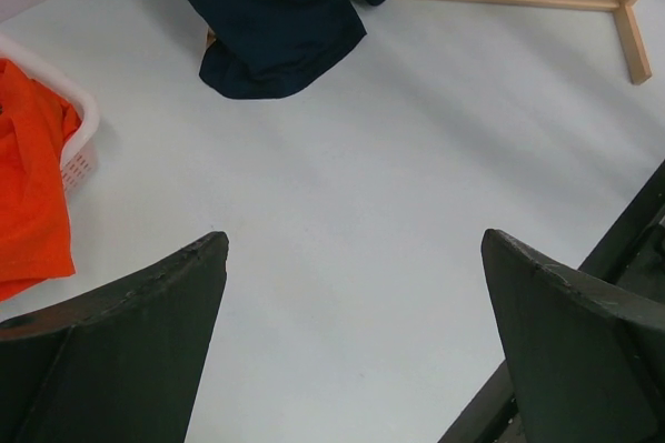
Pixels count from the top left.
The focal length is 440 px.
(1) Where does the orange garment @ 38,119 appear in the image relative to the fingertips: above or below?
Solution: Above
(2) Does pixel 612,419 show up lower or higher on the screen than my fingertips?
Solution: Lower
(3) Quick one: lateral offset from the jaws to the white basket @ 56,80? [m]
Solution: 0.283 m to the left
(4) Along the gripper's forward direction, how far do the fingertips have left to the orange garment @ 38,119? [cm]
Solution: Approximately 17.6 cm
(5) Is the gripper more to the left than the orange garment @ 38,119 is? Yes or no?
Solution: No
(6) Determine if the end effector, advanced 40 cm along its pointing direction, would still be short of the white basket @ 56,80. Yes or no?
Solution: No
